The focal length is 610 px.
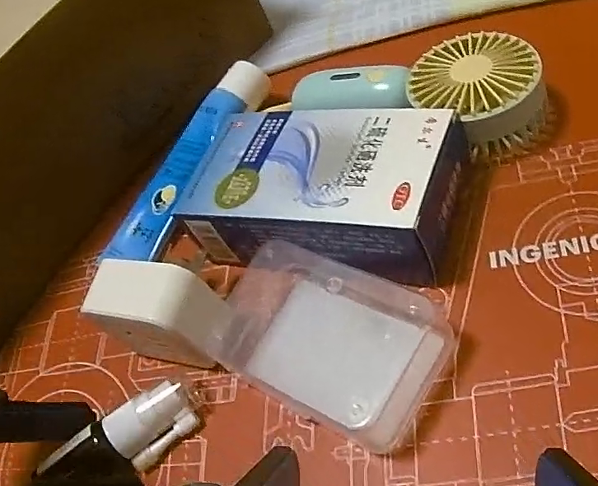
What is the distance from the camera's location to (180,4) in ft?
1.133

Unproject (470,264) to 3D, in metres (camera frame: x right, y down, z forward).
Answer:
(0.070, 0.009, 0.246)

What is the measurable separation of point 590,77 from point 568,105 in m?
0.025

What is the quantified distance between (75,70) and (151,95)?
0.056 meters

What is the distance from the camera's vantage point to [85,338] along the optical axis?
315mm

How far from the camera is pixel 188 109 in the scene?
383mm

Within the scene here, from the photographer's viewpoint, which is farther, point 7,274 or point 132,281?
point 7,274

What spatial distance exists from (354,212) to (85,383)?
167mm

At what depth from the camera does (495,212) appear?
256mm

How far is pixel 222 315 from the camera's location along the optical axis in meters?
0.256

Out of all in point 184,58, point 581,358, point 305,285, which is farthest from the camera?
point 184,58

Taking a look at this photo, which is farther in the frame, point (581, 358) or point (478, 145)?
point (478, 145)

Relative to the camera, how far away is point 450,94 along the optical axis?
262 millimetres

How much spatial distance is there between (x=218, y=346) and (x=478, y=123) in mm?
143

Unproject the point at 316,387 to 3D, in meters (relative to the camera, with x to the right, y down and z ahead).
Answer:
(0.006, 0.056, 0.238)

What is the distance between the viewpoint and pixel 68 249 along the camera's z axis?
1.173 ft

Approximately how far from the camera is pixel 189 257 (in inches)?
12.50
